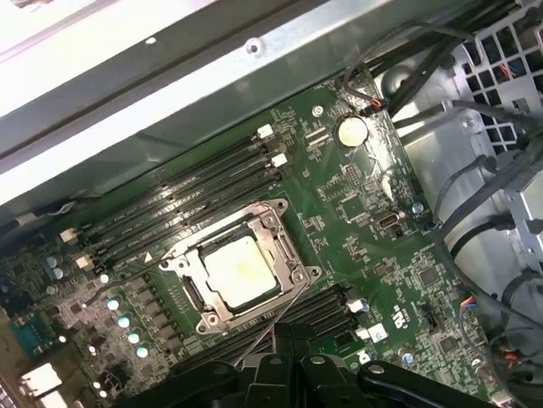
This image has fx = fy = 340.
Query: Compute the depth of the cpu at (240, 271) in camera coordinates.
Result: approximately 24 centimetres
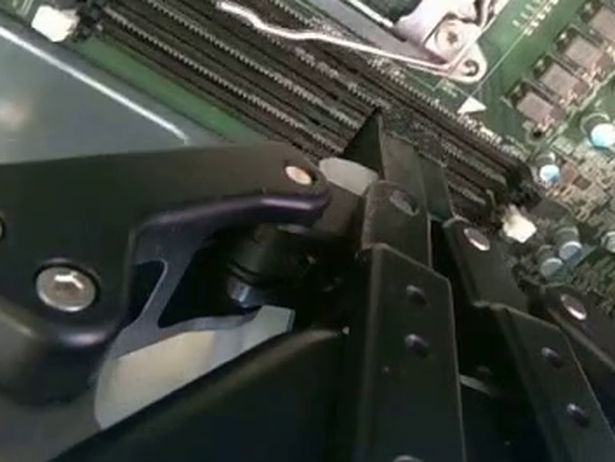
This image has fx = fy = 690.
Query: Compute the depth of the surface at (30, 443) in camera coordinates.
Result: approximately 7 centimetres
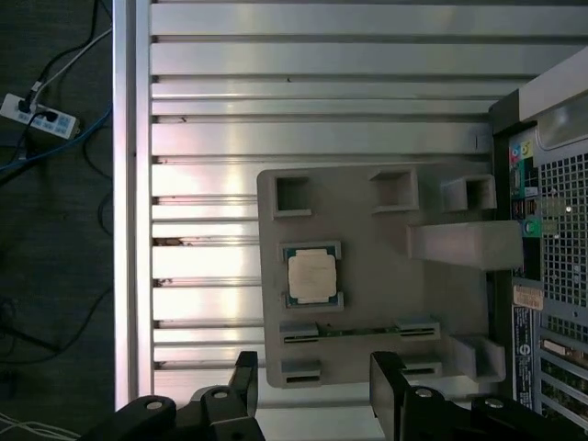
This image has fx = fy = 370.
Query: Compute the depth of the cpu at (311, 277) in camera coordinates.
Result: approximately 33 centimetres
